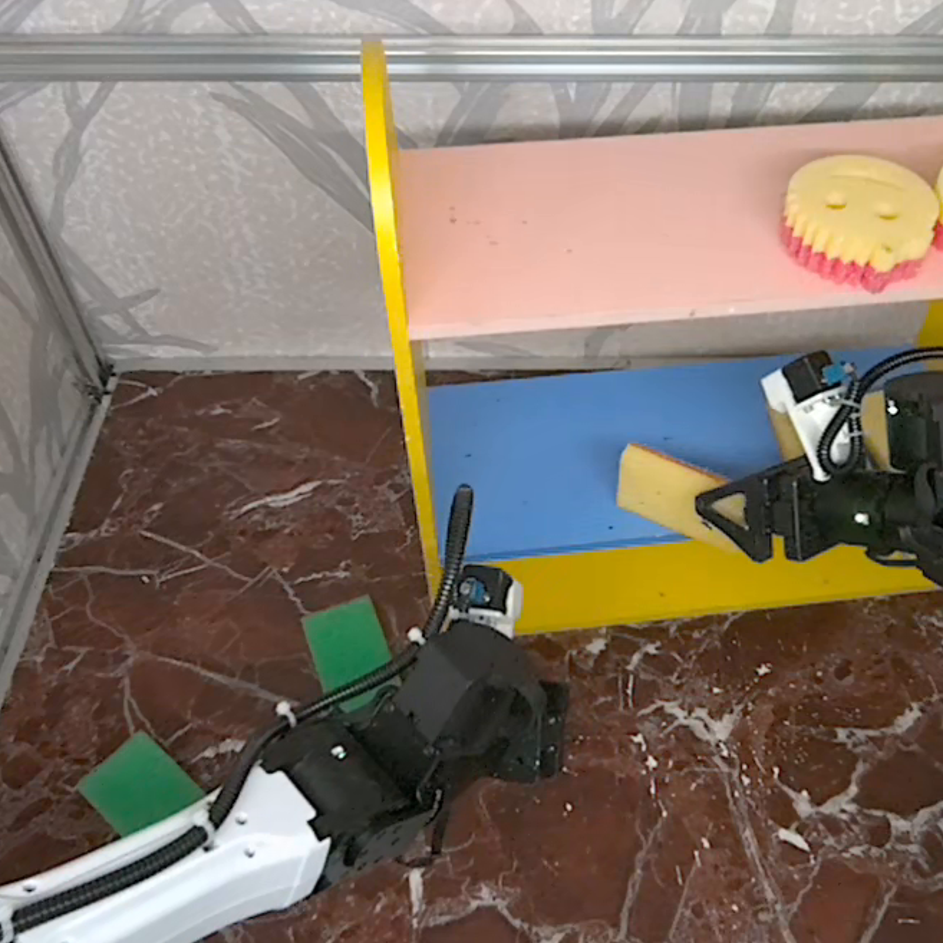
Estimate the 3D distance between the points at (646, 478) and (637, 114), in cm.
38.6
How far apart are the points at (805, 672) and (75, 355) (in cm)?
88.8
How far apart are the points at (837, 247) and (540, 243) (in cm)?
20.3
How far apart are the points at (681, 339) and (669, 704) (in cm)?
47.5
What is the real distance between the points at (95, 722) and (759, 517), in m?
0.626
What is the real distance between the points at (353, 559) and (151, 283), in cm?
40.8
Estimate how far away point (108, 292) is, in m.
1.192
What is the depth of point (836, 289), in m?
0.721
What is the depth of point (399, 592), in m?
1.044
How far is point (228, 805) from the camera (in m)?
0.540
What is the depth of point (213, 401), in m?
1.211
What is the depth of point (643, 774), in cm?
92.2
